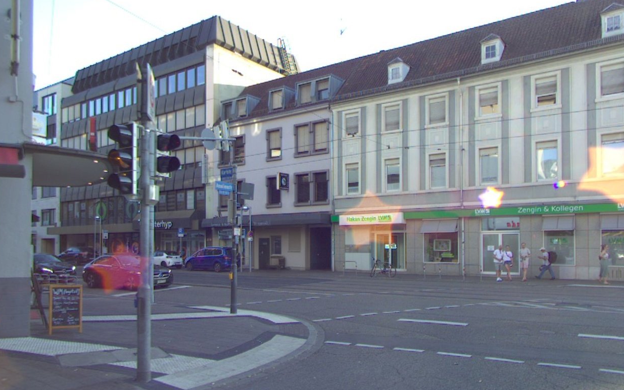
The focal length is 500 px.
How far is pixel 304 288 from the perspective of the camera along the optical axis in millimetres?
17234

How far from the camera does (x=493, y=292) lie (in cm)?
1602

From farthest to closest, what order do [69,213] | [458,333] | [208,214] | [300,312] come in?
[69,213], [208,214], [300,312], [458,333]

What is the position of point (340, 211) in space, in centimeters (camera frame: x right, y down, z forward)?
(187, 109, 3312)

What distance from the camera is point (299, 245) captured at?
35.6 metres

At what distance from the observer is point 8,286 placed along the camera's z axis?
7951mm

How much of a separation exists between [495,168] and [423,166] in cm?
418

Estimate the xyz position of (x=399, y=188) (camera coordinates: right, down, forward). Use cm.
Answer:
(541, -35, 3178)

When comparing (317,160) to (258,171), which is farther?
(258,171)

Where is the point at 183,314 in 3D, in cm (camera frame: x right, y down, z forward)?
(-293, 261, 1096)

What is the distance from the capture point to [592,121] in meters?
26.5

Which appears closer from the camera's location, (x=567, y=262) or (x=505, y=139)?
(x=567, y=262)

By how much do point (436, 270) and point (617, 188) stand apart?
928 cm

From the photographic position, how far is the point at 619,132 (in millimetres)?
25936

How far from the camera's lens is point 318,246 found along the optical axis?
36996mm

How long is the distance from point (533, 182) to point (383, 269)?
29.7ft

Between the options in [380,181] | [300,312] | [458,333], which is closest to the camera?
[458,333]

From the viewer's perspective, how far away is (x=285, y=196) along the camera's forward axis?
120ft

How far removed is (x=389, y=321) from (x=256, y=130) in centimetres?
2990

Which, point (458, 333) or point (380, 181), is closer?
point (458, 333)

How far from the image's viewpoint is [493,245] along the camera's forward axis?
86.2 ft

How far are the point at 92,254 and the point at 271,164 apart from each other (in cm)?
1995

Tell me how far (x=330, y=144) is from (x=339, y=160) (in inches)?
52.6
